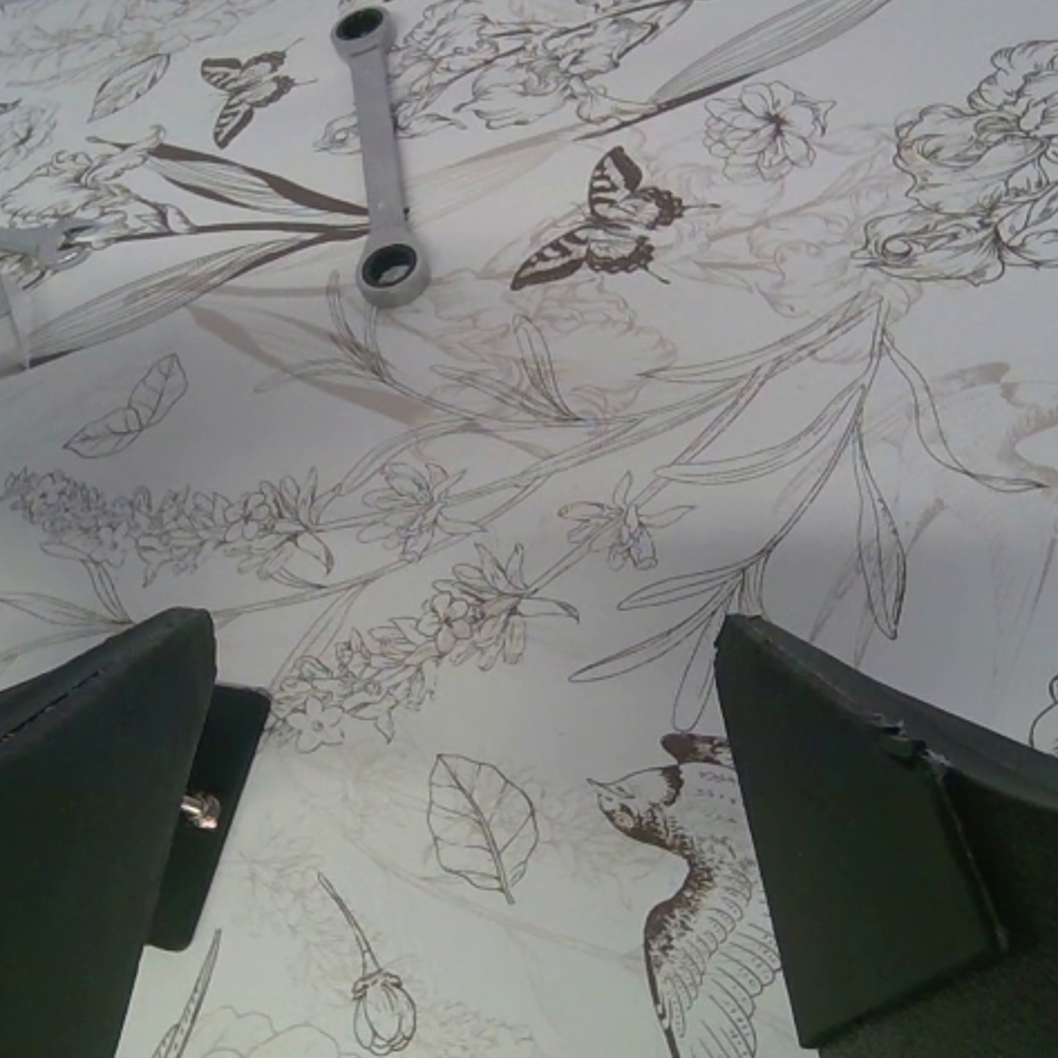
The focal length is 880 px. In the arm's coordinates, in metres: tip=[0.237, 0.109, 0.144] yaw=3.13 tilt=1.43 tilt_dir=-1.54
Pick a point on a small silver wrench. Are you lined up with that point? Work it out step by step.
Small silver wrench: at (392, 274)
Where the gripper would land, going straight down: (585, 820)
Error right in the picture ≈ -0.070 m
Error up in the picture ≈ 0.239 m
Picture right, in the arm's axes = (cos(yaw), sin(yaw)) = (cos(3.13), sin(3.13)) = (-1.000, 0.012)
Picture up, in the arm's axes = (-sin(yaw), cos(yaw)) = (-0.012, -1.000)
Move = error right × picture right + error up × picture up = -0.070 × (-1.000, 0.012) + 0.239 × (-0.012, -1.000) = (0.067, -0.240) m
Goal = tip + move = (0.237, 0.109) + (0.067, -0.240) = (0.304, -0.131) m
Length of the move = √(0.067² + (-0.240)²) = 0.249 m
Lined up (within 0.02 m)? 0.249 ≥ 0.02, so no
